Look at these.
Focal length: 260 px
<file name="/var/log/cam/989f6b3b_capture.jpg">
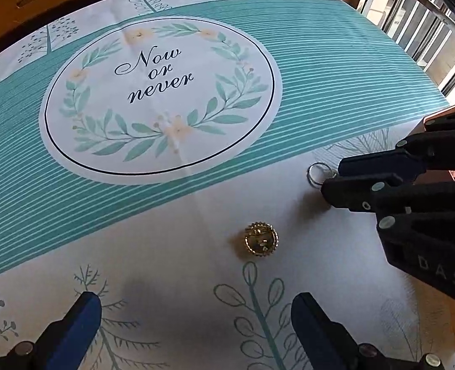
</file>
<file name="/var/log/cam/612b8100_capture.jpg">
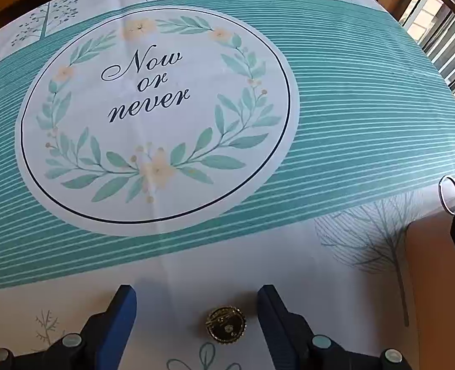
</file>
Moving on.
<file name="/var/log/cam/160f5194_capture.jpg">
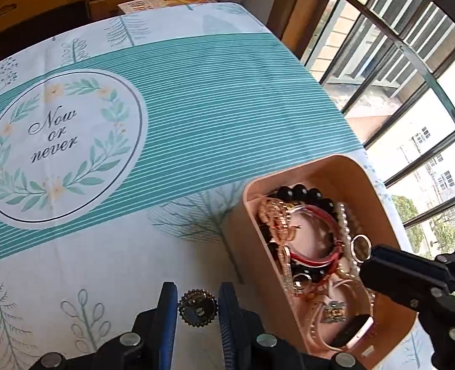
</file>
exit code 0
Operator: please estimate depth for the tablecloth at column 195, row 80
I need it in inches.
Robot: 11.2 in.
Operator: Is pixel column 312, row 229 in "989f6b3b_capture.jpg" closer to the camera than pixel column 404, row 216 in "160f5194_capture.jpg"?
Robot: Yep.
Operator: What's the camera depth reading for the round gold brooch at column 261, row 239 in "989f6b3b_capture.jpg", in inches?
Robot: 5.4 in.
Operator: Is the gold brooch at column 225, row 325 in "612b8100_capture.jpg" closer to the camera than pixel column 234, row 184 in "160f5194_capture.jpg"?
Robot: Yep.
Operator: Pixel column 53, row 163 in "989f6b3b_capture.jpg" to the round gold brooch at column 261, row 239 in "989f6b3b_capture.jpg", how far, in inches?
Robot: 5.9 in.
